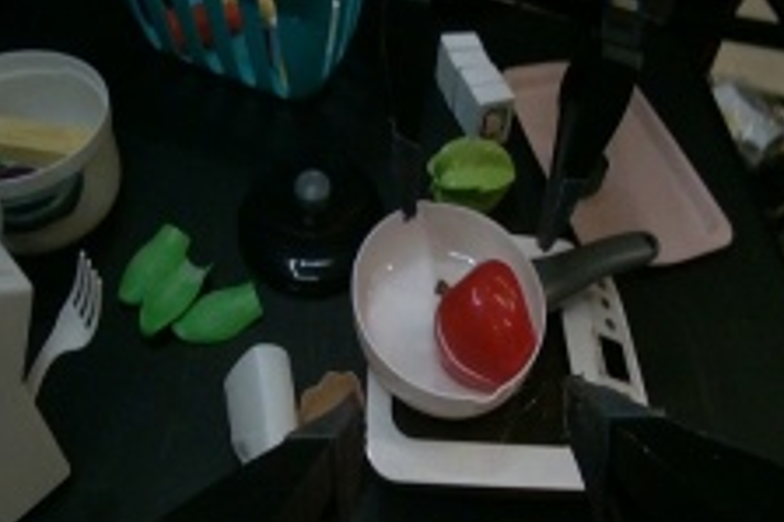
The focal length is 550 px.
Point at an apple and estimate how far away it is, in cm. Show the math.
Position in the image: (484, 320)
Opposite edges: (438, 342), (531, 311)
Apparent size = √((531 - 438)² + (342 - 311)²) = 98 px
True size ≈ 5.3 cm
Depth = focal length · true size / apparent size = 550 · 5.3 / 98 = 29.7 cm
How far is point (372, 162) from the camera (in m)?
0.461
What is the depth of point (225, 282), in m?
0.377
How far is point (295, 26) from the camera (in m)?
0.434
